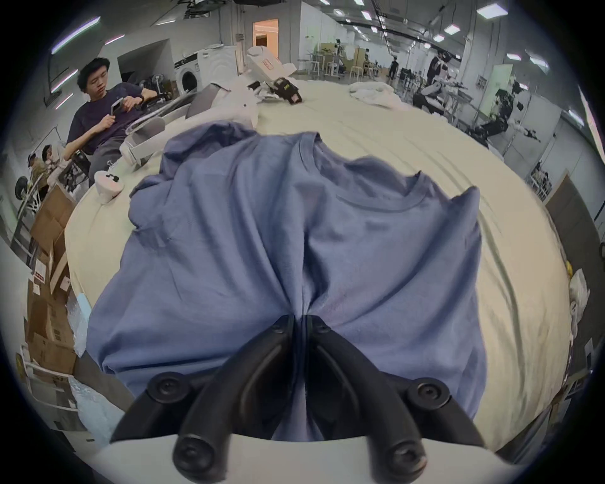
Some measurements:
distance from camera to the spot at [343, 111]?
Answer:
35.5 centimeters
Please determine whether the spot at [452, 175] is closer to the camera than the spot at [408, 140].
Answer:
Yep
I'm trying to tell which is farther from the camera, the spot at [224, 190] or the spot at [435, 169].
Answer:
The spot at [435, 169]
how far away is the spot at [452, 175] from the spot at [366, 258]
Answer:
28.5 centimeters
